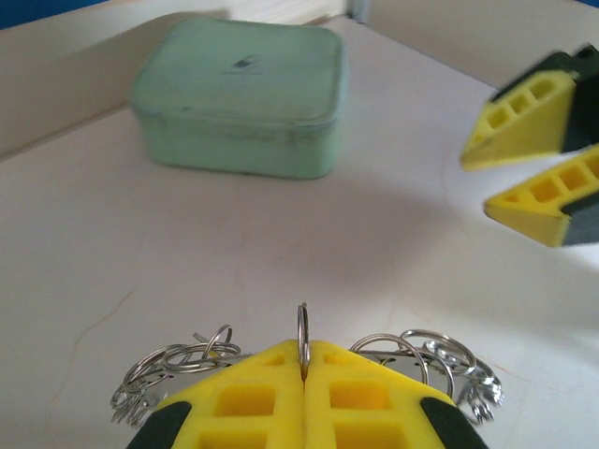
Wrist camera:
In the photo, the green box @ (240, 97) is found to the left of the gripper.
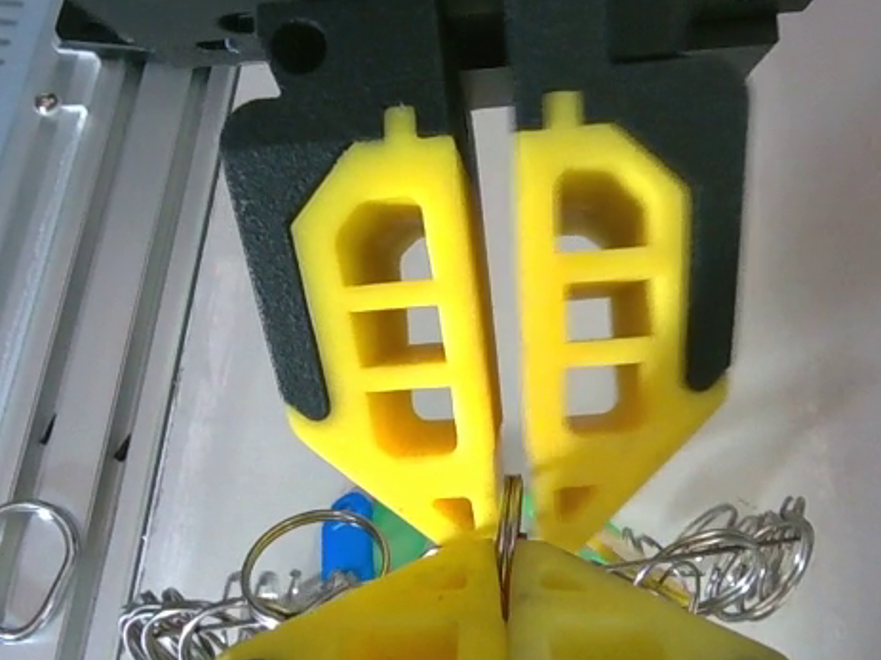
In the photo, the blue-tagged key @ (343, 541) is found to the left of the gripper.
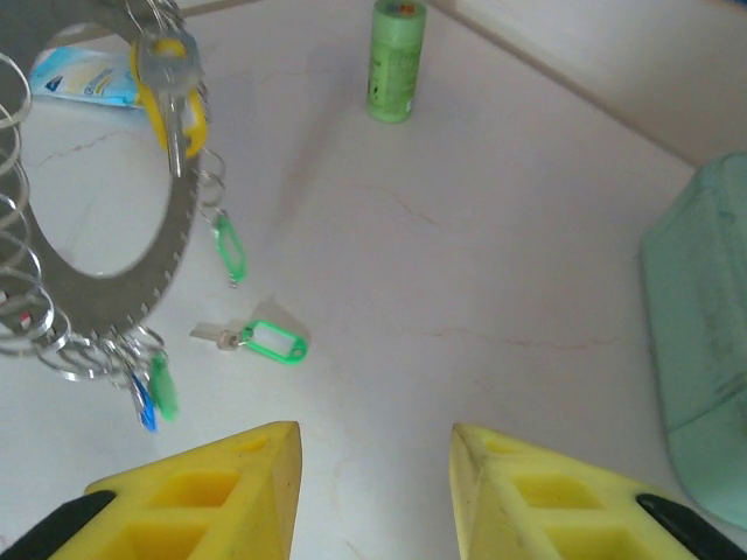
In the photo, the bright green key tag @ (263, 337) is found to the left of the gripper.
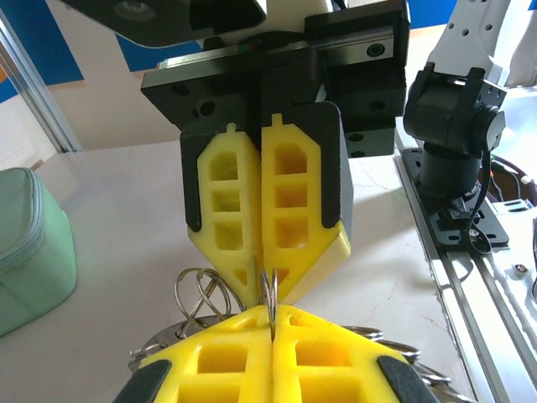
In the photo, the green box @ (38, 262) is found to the left of the gripper.
